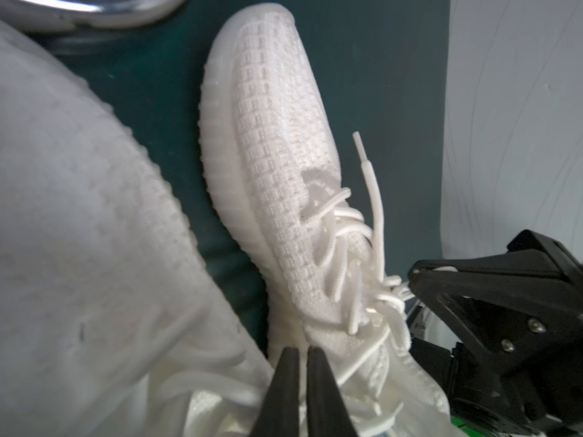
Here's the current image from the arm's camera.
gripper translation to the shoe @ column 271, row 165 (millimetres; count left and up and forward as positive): (14, 59, 41)
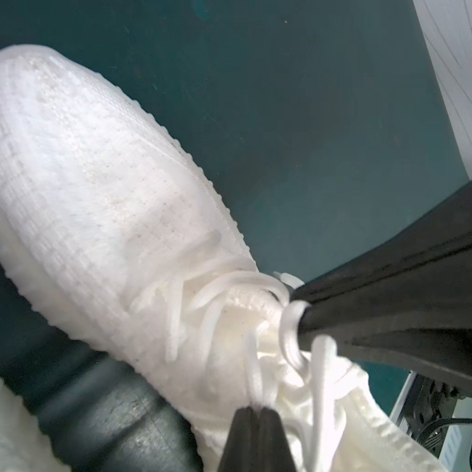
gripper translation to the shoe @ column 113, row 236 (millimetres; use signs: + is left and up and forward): (52, 43, 39)
